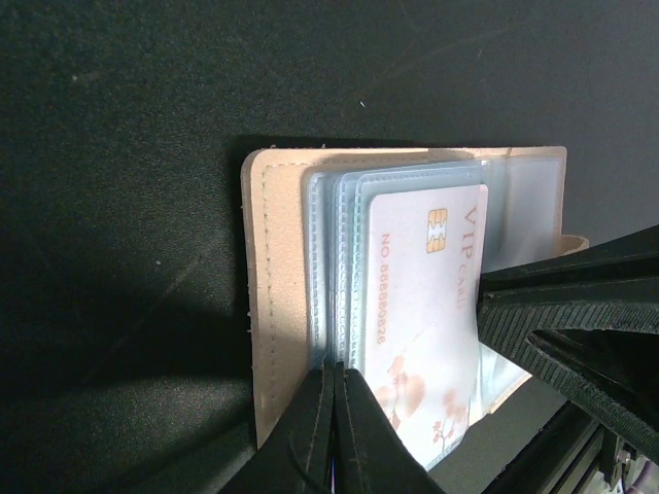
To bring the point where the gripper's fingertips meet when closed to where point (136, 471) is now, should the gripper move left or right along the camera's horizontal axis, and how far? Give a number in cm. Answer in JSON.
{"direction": "left", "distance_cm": 3.7}

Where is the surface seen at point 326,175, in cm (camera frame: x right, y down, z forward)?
(-0.1, -1.6, 8.5)

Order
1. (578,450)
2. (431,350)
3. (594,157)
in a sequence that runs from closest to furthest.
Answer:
1. (431,350)
2. (594,157)
3. (578,450)

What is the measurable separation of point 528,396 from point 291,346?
0.166 m

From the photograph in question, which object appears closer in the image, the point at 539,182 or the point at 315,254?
the point at 315,254

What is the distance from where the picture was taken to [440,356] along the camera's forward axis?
0.395ft

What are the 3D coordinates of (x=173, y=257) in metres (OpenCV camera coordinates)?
(-0.029, 0.001, 0.074)

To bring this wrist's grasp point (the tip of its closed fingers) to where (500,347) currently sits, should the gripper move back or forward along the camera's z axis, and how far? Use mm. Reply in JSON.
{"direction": "forward", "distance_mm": 33}

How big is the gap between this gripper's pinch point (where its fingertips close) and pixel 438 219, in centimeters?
5.1

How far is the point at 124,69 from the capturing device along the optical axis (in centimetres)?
6.5

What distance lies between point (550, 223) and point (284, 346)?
141 millimetres

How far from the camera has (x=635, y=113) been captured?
0.256 m

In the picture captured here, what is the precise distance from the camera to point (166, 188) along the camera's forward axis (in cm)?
7.2

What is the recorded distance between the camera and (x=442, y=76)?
0.392ft

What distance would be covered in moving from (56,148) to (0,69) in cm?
1.2

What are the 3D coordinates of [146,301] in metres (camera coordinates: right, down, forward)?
(-0.033, 0.009, 0.072)

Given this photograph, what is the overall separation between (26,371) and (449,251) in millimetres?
98

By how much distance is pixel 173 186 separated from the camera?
0.238 feet

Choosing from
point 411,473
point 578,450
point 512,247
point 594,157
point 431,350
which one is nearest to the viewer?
point 411,473

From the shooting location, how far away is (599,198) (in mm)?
232

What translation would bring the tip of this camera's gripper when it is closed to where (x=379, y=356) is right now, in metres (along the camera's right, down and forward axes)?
(0.012, -0.006, 0.005)

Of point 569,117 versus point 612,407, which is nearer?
point 612,407

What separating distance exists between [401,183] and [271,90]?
0.119 feet

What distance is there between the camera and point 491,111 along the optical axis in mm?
141

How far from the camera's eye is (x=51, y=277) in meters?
0.062
